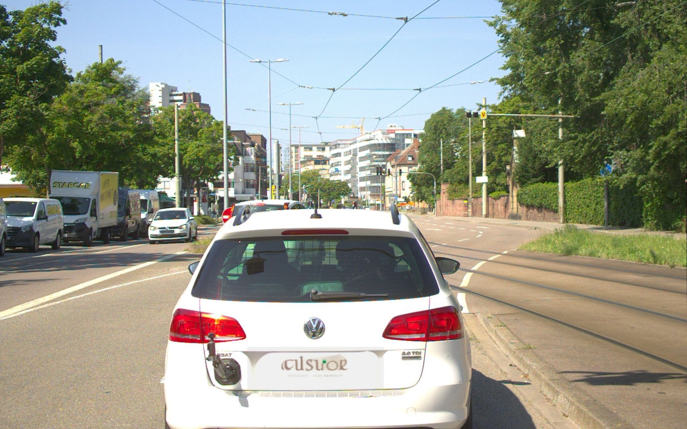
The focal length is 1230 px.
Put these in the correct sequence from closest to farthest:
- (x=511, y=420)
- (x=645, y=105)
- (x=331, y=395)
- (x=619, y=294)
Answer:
(x=331, y=395), (x=511, y=420), (x=619, y=294), (x=645, y=105)

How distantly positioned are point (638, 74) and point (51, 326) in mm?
37685

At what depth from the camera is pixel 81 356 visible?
40.2 feet

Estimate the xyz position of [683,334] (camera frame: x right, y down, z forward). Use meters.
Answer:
(3.71, 1.34, 13.29)

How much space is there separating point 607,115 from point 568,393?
4683cm

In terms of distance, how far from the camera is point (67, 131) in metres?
57.1

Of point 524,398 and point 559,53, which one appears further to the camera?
point 559,53

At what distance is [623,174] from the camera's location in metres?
60.6

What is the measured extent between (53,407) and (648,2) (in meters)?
42.2

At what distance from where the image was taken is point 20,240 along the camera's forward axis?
137ft

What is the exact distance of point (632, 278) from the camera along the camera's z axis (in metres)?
23.0

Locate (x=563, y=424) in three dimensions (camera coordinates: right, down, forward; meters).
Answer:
(1.53, 1.47, 8.45)

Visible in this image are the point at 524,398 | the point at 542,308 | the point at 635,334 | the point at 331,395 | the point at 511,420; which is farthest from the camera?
the point at 542,308

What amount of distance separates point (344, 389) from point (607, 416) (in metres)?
2.64

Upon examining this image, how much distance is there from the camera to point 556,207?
262 feet

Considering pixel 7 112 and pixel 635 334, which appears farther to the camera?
pixel 7 112

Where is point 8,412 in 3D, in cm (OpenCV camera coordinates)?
(-249, 151, 916)

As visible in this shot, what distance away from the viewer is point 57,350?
1276 centimetres

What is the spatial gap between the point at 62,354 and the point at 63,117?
36.2 m

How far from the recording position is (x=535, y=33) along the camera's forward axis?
5133 centimetres

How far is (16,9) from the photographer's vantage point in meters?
48.5

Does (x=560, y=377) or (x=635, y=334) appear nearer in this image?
(x=560, y=377)

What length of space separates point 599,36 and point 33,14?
23.3m
